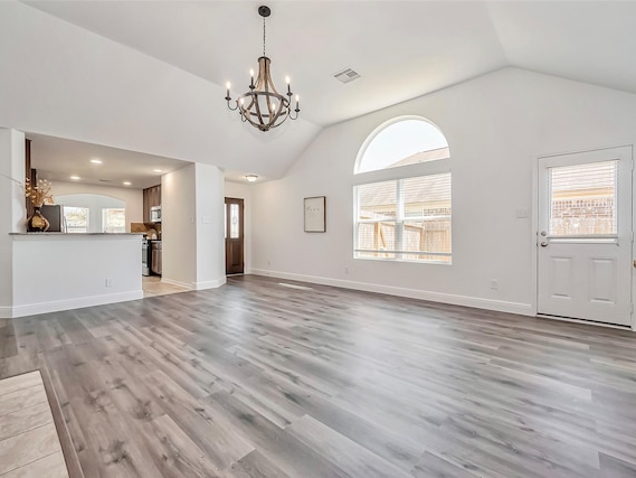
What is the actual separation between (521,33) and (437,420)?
3686 mm

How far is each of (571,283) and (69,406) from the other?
5.07 metres

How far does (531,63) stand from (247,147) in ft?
15.0

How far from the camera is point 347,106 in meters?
5.20

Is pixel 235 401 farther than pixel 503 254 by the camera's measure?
No

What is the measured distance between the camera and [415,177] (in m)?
5.01

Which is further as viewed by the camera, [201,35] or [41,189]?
[41,189]

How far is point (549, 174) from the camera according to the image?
12.6 ft

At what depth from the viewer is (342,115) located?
18.4ft

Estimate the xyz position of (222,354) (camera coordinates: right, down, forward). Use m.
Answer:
(-0.87, 1.04, 2.68)

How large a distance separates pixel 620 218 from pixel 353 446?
393 cm

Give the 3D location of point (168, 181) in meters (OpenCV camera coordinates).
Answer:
(-3.31, -1.26, 6.47)

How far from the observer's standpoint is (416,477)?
4.39 feet

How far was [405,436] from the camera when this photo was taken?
162cm

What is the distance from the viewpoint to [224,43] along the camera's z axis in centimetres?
343

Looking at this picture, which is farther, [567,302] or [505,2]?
[567,302]

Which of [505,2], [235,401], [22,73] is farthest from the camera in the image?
[22,73]

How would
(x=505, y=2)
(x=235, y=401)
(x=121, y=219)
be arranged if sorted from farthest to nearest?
1. (x=121, y=219)
2. (x=505, y=2)
3. (x=235, y=401)

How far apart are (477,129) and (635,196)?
1899 mm

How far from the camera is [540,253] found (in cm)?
389

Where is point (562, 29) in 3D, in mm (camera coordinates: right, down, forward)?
(2214, -1896, 2746)

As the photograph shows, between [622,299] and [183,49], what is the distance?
5860 millimetres

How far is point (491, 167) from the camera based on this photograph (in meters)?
4.24
